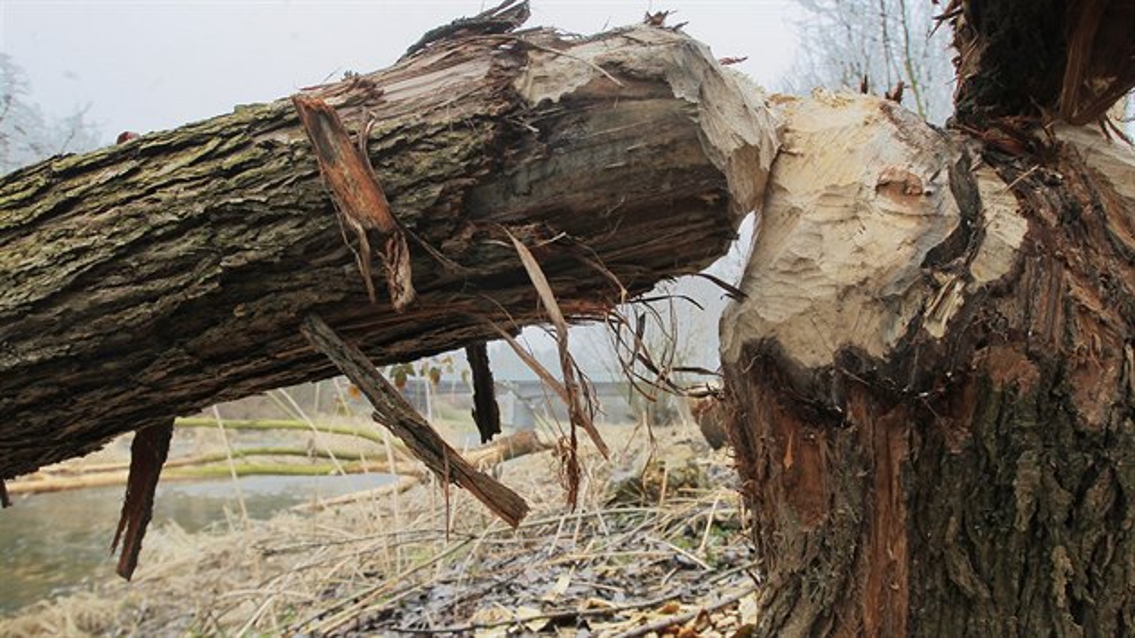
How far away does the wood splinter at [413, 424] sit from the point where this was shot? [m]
About 1.215 m.

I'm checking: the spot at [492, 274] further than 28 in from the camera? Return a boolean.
True

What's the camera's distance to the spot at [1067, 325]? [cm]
About 117.3 cm.

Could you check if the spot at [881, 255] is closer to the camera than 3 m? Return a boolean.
True

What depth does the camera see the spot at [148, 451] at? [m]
About 1.472 m.

